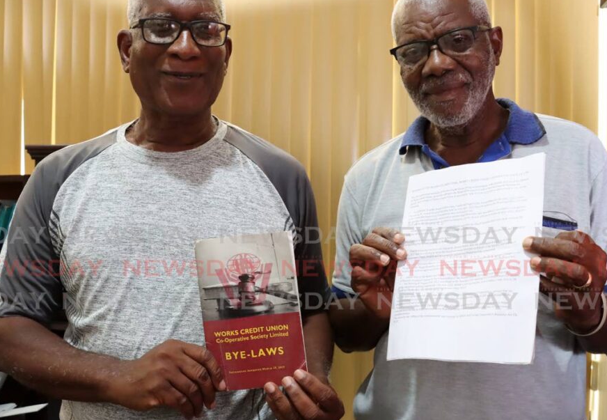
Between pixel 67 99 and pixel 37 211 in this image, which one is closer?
pixel 37 211

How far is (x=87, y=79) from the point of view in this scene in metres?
2.68

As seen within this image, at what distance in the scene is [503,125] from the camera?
3.73 ft

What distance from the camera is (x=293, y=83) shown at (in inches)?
96.0

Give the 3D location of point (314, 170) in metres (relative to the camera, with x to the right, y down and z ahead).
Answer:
(0.06, -0.20, 2.43)

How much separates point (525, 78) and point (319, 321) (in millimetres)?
1691

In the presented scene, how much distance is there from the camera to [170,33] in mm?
1015

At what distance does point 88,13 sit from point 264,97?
1091 millimetres

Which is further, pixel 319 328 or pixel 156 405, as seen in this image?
pixel 319 328

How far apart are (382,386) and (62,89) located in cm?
244

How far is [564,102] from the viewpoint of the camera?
2.14 meters

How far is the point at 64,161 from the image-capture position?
1076 mm

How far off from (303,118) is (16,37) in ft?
5.53

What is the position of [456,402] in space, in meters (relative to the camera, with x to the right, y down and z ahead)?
(0.32, 0.40, 1.00)

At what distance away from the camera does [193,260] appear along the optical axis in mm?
1012

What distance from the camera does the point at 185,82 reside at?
3.35 feet

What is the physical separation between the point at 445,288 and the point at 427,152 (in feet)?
1.20

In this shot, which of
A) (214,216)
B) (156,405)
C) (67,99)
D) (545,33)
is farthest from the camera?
(67,99)

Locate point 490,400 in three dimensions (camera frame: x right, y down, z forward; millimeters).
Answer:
(380, 387, 983)

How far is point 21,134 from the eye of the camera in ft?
9.03

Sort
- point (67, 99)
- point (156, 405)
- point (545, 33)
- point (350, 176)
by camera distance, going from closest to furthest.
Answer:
point (156, 405)
point (350, 176)
point (545, 33)
point (67, 99)

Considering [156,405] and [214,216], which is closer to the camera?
[156,405]

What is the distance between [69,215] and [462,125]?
2.87 ft
